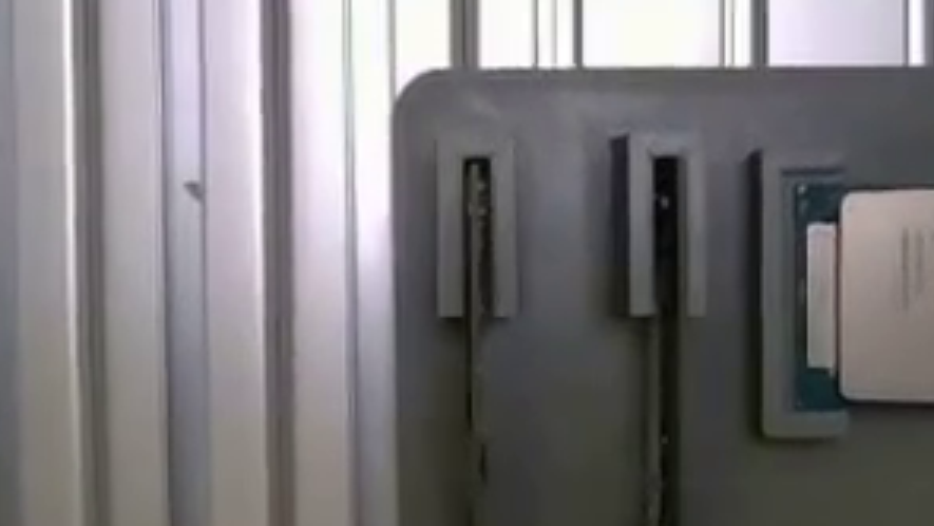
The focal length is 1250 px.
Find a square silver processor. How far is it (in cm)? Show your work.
Pixel: (932, 283)
Endpoints: (926, 191), (926, 400)
Size in the image = 400 − 191 = 209 px
Actual size ≈ 4.1 cm
Depth = focal length × actual size ÷ size in the image = 1250 × 4.1 ÷ 209 = 24.5 cm
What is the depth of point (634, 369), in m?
0.259
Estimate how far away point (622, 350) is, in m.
0.259
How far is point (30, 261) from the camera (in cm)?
26.4
